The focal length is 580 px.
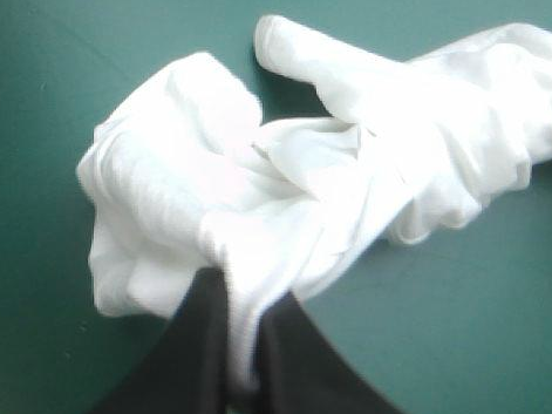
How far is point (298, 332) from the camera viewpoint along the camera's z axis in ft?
0.301

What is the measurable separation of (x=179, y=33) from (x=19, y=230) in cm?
14.1

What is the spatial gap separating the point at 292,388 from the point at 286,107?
260 mm

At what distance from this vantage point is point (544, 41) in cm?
28.0

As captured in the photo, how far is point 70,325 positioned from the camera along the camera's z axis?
0.939ft

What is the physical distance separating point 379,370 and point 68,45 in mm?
243

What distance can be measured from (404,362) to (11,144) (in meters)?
0.234

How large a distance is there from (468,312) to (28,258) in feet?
0.754

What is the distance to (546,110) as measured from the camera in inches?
10.74

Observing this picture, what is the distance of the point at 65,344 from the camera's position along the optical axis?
28.3 cm

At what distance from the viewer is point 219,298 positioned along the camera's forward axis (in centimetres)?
10.2

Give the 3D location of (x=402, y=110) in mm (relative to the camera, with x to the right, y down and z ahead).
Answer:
(56, -43, 258)

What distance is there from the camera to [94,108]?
311 mm

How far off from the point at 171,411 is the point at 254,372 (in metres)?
0.035

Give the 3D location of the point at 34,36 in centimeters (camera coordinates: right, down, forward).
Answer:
(-13.6, -9.6, 31.5)

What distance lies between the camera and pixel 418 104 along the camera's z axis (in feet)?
0.857

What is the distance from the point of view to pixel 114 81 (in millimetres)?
316

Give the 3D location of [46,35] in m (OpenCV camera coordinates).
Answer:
(-0.130, -0.097, 0.316)
